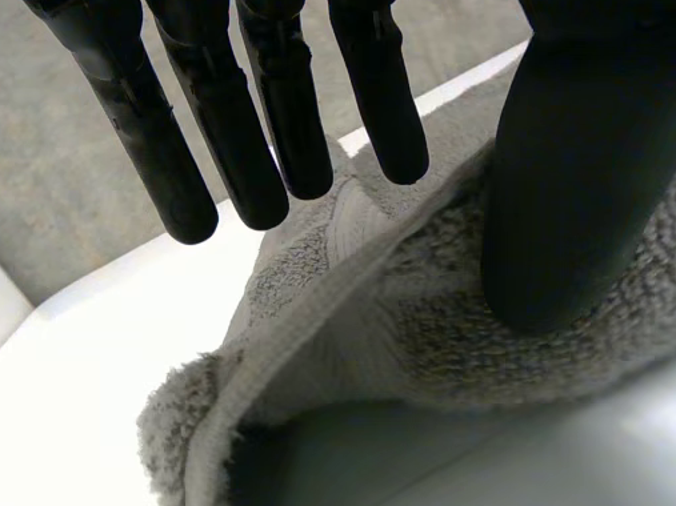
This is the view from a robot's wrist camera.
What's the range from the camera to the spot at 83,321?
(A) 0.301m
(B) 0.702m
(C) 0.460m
C
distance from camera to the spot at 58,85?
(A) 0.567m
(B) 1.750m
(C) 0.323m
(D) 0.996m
A
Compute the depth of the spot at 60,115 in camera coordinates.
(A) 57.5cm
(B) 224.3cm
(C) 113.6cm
A
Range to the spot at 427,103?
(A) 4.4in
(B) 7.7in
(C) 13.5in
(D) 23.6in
D
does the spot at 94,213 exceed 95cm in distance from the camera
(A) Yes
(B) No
B
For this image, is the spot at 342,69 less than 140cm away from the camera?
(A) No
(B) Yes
B
